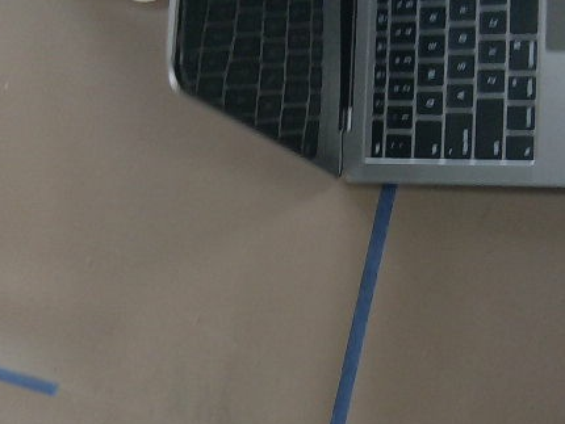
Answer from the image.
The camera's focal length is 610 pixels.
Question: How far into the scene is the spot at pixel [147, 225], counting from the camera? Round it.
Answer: 45 centimeters

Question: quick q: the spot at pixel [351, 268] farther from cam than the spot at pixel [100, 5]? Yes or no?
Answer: no

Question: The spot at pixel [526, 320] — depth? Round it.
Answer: 37 centimeters

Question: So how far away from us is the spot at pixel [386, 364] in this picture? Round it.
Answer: 39 centimeters

